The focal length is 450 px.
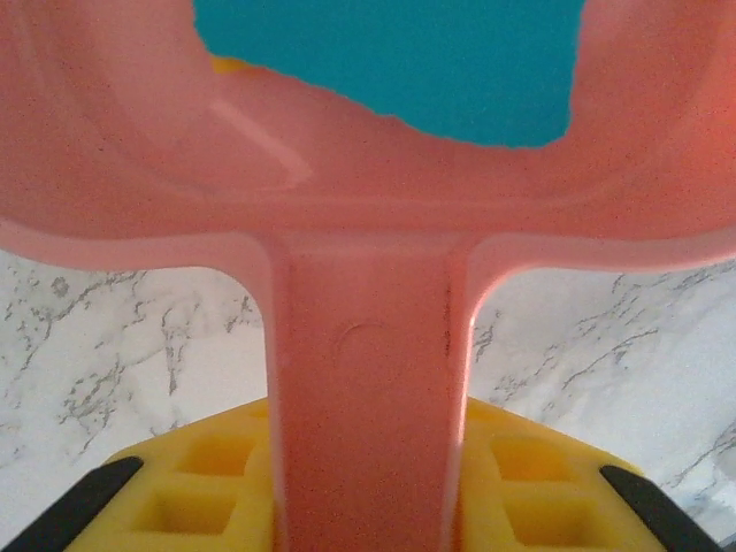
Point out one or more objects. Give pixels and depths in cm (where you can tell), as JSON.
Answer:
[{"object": "marble table", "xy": [102, 346], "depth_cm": 12.3}, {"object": "pink dustpan", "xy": [368, 229]}]

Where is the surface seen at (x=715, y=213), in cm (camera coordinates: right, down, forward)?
(4.7, -0.8, 6.0)

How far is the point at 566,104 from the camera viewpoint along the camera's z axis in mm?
87

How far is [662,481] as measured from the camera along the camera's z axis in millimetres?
154

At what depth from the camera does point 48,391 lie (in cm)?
12.9

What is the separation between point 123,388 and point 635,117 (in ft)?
0.472

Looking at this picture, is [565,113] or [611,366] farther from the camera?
[611,366]

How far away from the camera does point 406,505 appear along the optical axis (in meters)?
0.061

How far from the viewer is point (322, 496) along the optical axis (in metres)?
0.061

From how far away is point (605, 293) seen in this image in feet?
0.398

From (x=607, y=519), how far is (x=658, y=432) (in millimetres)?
114

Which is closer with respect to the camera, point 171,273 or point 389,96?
point 389,96

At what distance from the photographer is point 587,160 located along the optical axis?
87 mm

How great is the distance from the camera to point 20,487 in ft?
0.475

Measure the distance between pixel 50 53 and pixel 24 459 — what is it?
0.125 metres

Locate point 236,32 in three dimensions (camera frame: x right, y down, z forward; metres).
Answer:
(-0.024, -0.045, 0.083)

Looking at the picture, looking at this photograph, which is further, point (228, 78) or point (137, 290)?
point (137, 290)
